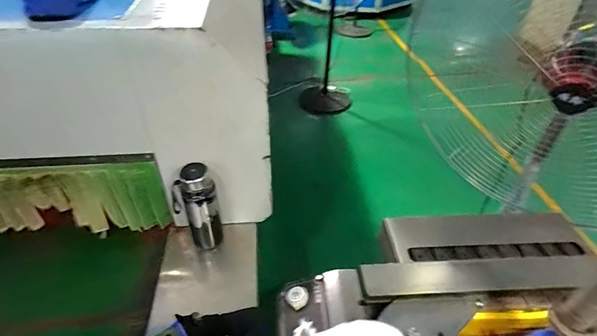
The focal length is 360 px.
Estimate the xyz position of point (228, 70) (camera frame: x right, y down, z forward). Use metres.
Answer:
(-0.161, -0.223, 0.826)

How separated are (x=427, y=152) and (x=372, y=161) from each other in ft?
1.171

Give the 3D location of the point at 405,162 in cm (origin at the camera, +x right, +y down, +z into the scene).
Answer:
(70.9, -3.5, 240.5)

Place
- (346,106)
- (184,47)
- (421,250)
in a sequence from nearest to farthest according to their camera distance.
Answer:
(421,250), (184,47), (346,106)

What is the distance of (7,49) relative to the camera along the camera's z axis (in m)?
0.688

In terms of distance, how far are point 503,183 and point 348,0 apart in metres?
2.037

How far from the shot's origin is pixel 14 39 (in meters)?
0.667

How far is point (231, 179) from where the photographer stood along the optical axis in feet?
2.914

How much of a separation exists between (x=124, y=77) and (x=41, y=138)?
0.309m

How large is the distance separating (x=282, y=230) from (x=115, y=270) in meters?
1.550

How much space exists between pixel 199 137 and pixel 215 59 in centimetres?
19.6

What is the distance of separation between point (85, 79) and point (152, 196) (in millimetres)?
323

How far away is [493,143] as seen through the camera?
1.059m

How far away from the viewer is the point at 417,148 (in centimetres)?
237.8

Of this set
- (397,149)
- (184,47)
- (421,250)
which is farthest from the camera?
(397,149)

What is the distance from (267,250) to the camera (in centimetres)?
245.9

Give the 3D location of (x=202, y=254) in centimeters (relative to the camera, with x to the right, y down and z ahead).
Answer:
(-26.1, 23.6, 98.5)

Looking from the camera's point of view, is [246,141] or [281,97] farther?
[281,97]

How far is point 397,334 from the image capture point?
39.3 centimetres

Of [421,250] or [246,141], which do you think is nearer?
[421,250]

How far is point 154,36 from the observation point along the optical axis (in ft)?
2.285

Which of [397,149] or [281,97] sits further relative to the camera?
[281,97]

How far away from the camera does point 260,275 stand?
243.1cm
